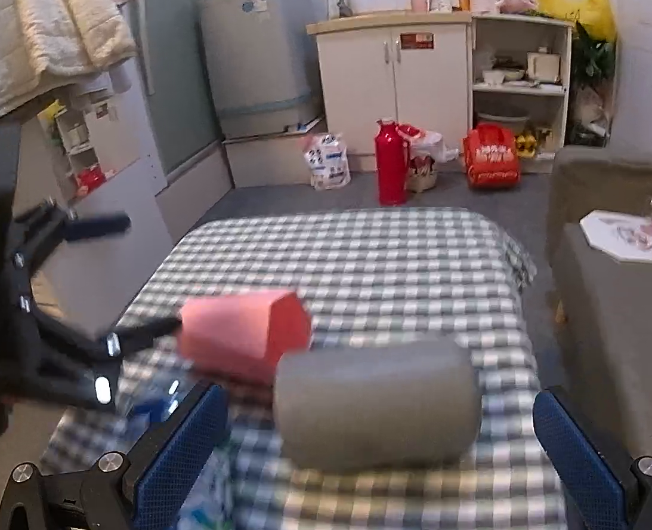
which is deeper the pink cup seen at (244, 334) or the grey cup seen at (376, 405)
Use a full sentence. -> In this photo, of the pink cup seen at (244, 334) and the grey cup seen at (376, 405), the more distant one is the pink cup.
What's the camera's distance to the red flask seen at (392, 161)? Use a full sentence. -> In camera coordinates, the red flask seen at (392, 161) has a depth of 141.1 centimetres.
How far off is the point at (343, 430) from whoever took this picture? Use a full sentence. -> The camera sees the point at (343, 430) at a depth of 16.3 centimetres.
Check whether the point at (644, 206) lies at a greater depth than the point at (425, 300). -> yes
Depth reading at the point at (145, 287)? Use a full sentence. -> Relative to the camera, the point at (145, 287) sits at a depth of 40.0 centimetres.
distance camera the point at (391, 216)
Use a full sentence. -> The point at (391, 216) appears at a camera distance of 42.1 centimetres.
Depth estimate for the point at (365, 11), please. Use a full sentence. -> From where the picture was taken, the point at (365, 11) is about 167.4 centimetres away.
